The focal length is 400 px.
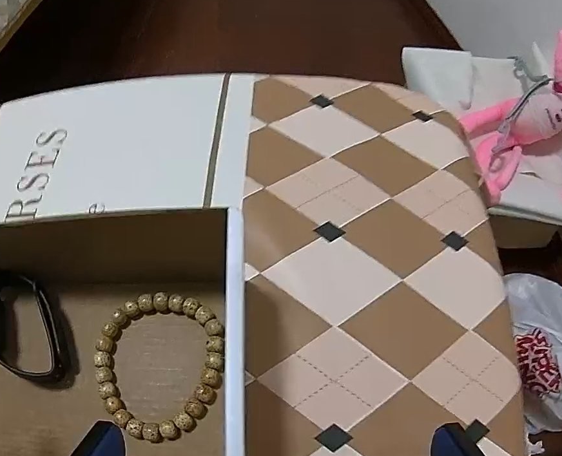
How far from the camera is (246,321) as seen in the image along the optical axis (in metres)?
0.210

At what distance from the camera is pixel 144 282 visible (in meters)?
0.212

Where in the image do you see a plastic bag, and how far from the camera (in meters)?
[553, 359], 0.463 meters

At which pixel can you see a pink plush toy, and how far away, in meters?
(547, 116), 0.599 meters

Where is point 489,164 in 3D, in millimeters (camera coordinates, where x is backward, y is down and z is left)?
(-605, -123, -348)

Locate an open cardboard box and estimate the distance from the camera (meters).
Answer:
[238, 368], 0.128 meters

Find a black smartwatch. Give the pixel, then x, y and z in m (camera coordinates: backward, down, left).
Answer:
[17,324], at (-0.197, 0.050, 0.160)

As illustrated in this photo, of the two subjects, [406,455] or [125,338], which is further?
[125,338]

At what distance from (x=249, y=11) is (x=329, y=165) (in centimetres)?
121.5

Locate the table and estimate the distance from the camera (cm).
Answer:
(375,290), 22.4 cm

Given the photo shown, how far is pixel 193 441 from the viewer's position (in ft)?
0.567

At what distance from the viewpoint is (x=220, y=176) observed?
0.262m

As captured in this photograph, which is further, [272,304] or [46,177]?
[46,177]

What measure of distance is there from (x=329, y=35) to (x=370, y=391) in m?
1.214

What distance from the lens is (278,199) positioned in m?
0.254

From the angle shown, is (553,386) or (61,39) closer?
(553,386)

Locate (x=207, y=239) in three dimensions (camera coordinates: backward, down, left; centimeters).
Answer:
(-18.1, 0.5, 3.4)

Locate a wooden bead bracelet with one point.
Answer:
(158, 364)

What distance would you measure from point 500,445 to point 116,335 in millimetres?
228

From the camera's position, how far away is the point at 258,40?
113.0cm

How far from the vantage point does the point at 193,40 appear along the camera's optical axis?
1123 mm

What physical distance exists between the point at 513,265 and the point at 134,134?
733mm

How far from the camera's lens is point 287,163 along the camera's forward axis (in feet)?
0.887
